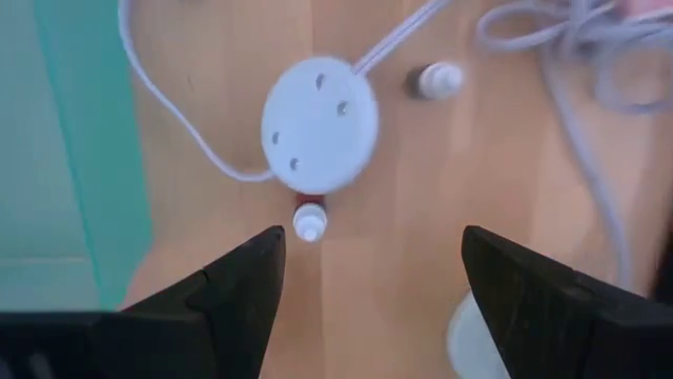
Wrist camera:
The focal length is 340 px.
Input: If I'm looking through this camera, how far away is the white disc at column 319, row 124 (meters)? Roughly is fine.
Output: It's about 0.17 m away.
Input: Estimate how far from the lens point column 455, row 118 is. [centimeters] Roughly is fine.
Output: Close to 21 cm.
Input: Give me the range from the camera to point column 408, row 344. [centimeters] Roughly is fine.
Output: About 25 cm from the camera.
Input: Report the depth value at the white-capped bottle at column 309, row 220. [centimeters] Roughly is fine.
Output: Close to 18 cm.
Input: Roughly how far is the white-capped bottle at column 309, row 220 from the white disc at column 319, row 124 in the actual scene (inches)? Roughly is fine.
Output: 2 in or so.
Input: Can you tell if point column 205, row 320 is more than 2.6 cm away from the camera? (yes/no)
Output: Yes.
